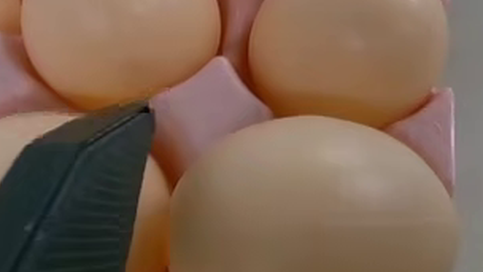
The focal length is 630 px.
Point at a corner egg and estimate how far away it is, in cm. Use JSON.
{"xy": [315, 239], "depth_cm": 8.5}
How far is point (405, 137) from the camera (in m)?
0.120
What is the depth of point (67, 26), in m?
0.116
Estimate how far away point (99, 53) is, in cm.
11.6
